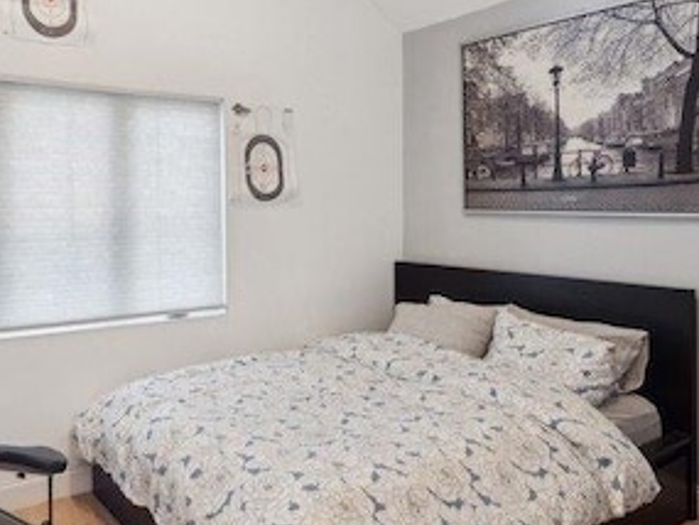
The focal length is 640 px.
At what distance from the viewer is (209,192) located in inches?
131

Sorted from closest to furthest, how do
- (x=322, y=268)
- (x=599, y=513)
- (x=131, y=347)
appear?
(x=599, y=513) < (x=131, y=347) < (x=322, y=268)

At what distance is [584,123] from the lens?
131 inches

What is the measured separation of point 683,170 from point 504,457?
1.57m

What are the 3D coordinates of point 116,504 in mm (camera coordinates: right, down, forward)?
(-988, 1006, 2638)

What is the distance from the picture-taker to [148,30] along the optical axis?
2958mm

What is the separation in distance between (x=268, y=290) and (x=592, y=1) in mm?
2155

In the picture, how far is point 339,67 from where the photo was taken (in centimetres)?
382

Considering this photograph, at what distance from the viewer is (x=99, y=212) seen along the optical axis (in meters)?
2.93

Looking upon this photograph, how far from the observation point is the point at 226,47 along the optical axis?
328 cm

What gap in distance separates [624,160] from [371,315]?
1.65 meters

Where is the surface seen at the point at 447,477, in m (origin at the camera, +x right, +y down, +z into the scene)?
(0.27, 0.64, 2.10)

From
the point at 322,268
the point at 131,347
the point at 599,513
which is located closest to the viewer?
the point at 599,513

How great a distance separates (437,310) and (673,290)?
1.03 meters

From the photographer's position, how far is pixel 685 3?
2.95m

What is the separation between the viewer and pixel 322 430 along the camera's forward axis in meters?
2.34

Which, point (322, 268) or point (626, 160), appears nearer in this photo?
point (626, 160)

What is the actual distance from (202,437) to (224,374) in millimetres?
702

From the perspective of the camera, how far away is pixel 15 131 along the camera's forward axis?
2.60 m

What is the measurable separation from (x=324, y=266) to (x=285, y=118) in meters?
0.89

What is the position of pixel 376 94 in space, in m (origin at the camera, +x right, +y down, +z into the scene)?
(0.14, -1.06, 4.02)

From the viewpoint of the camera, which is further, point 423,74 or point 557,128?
point 423,74

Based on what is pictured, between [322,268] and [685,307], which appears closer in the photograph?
[685,307]
